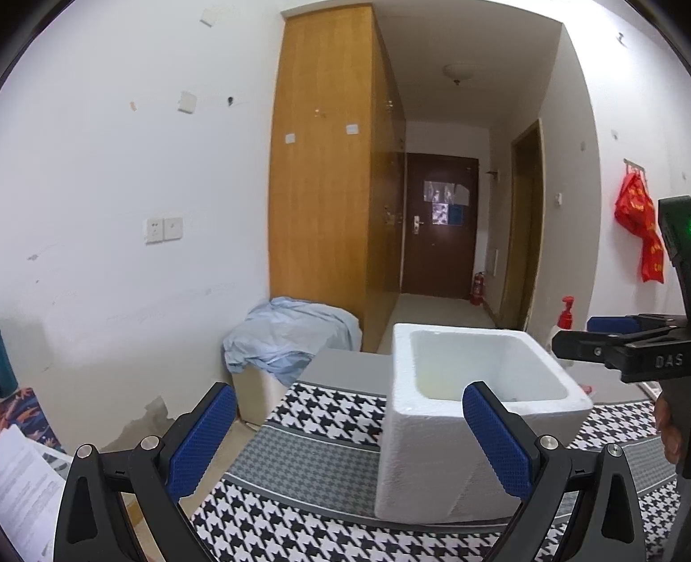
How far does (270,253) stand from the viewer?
1587mm

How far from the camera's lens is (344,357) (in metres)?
0.572

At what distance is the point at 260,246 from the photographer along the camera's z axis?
58.87 inches

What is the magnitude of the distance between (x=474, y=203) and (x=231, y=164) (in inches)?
130.01

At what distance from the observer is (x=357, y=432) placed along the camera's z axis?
1.138ft

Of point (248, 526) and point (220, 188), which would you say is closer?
point (248, 526)

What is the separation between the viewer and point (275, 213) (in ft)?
5.002

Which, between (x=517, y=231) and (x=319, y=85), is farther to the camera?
(x=517, y=231)

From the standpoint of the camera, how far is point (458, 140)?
10.875 feet

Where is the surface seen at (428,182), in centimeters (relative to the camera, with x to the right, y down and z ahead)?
(114.3, -139.6, 356.3)

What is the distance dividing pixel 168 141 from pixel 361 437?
43.42 inches

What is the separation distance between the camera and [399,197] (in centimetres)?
314.8

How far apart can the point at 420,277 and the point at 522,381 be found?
3697 millimetres

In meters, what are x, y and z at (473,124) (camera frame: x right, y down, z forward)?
(1.786, -2.262, 3.137)

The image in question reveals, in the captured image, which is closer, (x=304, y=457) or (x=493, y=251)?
(x=304, y=457)

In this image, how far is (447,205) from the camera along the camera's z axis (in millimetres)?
3551

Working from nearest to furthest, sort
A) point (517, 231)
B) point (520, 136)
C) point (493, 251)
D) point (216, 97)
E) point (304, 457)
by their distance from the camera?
point (304, 457) < point (216, 97) < point (520, 136) < point (517, 231) < point (493, 251)

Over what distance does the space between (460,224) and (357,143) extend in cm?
270.5

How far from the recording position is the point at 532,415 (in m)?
0.146

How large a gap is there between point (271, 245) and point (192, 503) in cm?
142.0

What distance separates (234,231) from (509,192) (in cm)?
271.4

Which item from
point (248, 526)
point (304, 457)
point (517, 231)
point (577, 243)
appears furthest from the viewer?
point (517, 231)

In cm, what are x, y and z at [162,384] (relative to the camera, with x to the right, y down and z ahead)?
(-71.3, 38.2, 83.7)
